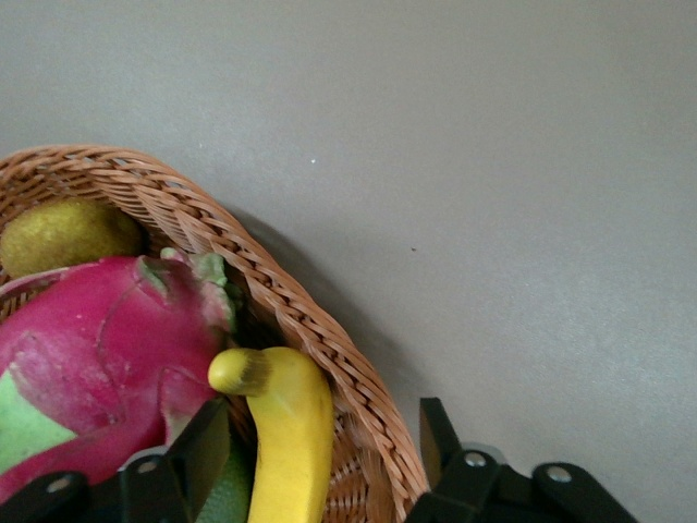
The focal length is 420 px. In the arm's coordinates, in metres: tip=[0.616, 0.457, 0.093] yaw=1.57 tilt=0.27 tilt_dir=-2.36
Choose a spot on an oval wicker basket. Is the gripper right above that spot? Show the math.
Oval wicker basket: pixel (378, 478)
Going straight down, the gripper lands at: (341, 396)
Gap right in the picture ≈ 0.015 m
Gap up in the picture ≈ -0.041 m
Picture right, in the arm's axes = (cos(yaw), sin(yaw)) = (cos(1.57), sin(1.57)) = (0.001, 1.000)
Picture up, in the arm's axes = (-sin(yaw), cos(yaw)) = (-1.000, 0.001)
Move = gap right * picture right + gap up * picture up = 0.015 * (0.001, 1.000) + (-0.041) * (-1.000, 0.001) = (0.041, 0.015) m
New position = tip + move = (0.616, 0.457) + (0.041, 0.015) = (0.657, 0.472) m
Distance to move = sqrt(0.041^2 + 0.015^2) = 0.044 m
Lined up (within 0.02 m)? 0.044 >= 0.02, so no
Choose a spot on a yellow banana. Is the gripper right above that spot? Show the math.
Yellow banana: pixel (284, 386)
Going straight down, the gripper lands at: (341, 396)
Gap right in the picture ≈ -0.022 m
Gap up in the picture ≈ 0.007 m
Picture right, in the arm's axes = (cos(yaw), sin(yaw)) = (cos(1.57), sin(1.57)) = (0.001, 1.000)
Picture up, in the arm's axes = (-sin(yaw), cos(yaw)) = (-1.000, 0.001)
Move = gap right * picture right + gap up * picture up = -0.022 * (0.001, 1.000) + 0.007 * (-1.000, 0.001) = (-0.007, -0.022) m
New position = tip + move = (0.616, 0.457) + (-0.007, -0.022) = (0.609, 0.435) m
Distance to move = sqrt((-0.007)^2 + (-0.022)^2) = 0.023 m
Lined up (within 0.02 m)? 0.023 >= 0.02, so no
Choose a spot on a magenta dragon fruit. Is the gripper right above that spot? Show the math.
Magenta dragon fruit: pixel (110, 351)
Going straight down, the gripper lands at: (341, 396)
Gap right in the picture ≈ -0.087 m
Gap up in the picture ≈ 0.025 m
Picture right, in the arm's axes = (cos(yaw), sin(yaw)) = (cos(1.57), sin(1.57)) = (0.001, 1.000)
Picture up, in the arm's axes = (-sin(yaw), cos(yaw)) = (-1.000, 0.001)
Move = gap right * picture right + gap up * picture up = -0.087 * (0.001, 1.000) + 0.025 * (-1.000, 0.001) = (-0.025, -0.087) m
New position = tip + move = (0.616, 0.457) + (-0.025, -0.087) = (0.591, 0.370) m
Distance to move = sqrt((-0.025)^2 + (-0.087)^2) = 0.091 m
Lined up (within 0.02 m)? 0.091 >= 0.02, so no
